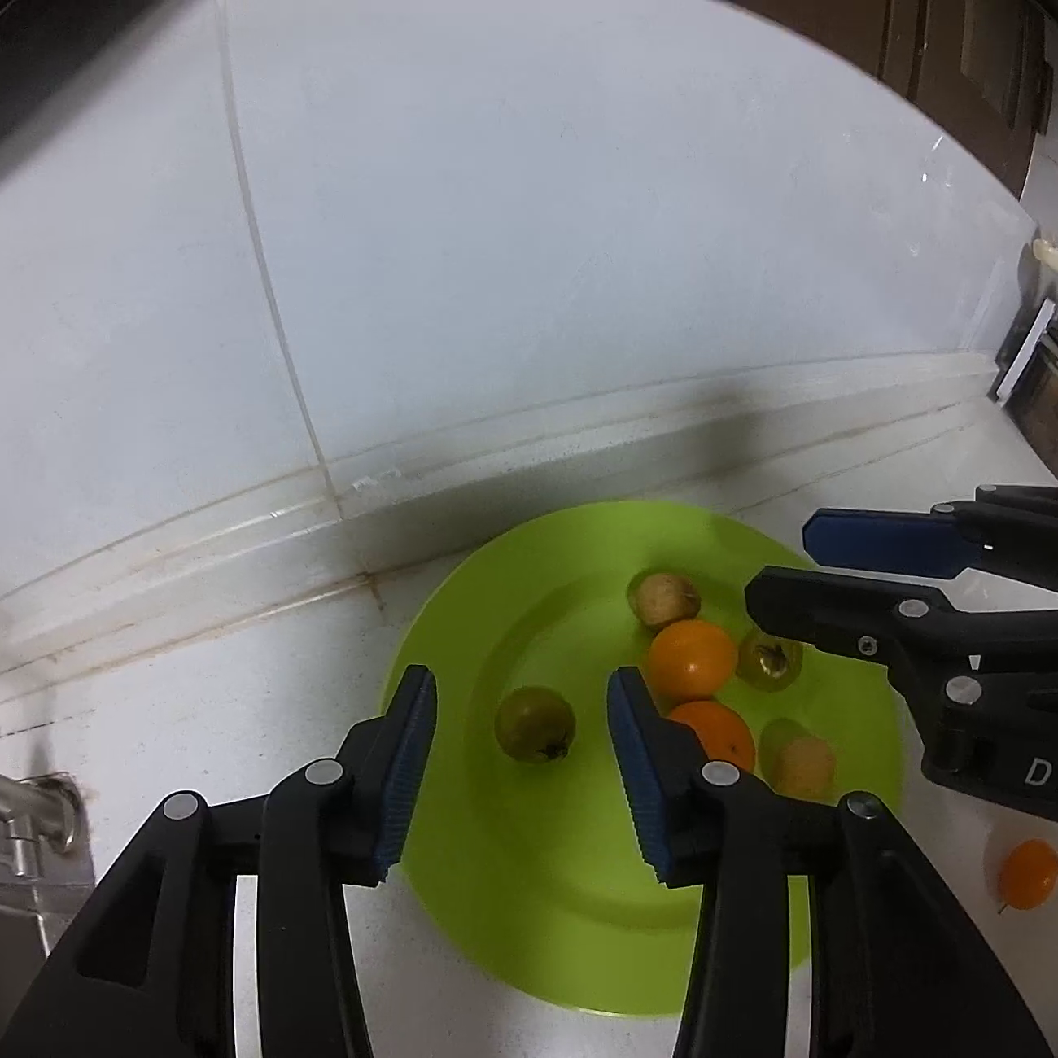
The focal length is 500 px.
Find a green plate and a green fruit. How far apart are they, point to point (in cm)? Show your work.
Green plate: pixel (525, 861), depth ≈ 15.4 cm
Green fruit: pixel (534, 718), depth ≈ 16.6 cm
Gap across the image ≈ 5.3 cm
Depth gap = 16.6 - 15.4 = 1.2 cm
Straight-line distance = sqrt(gap across the image^2 + depth gap^2) = sqrt(5.3^2 + 1.2^2) = 5.4 cm
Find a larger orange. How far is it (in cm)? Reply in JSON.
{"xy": [692, 655], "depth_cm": 17.8}
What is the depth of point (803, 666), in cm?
19.8
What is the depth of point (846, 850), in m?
0.056
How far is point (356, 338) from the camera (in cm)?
15.4
